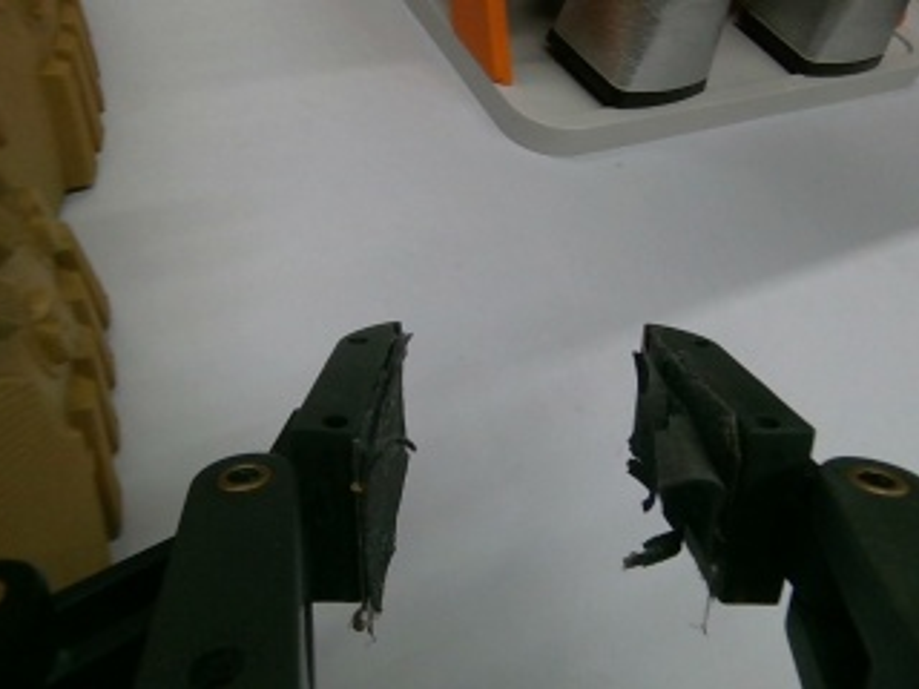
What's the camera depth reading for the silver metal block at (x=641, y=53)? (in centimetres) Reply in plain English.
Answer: From the lens, the silver metal block at (x=641, y=53) is about 22.3 centimeters away.
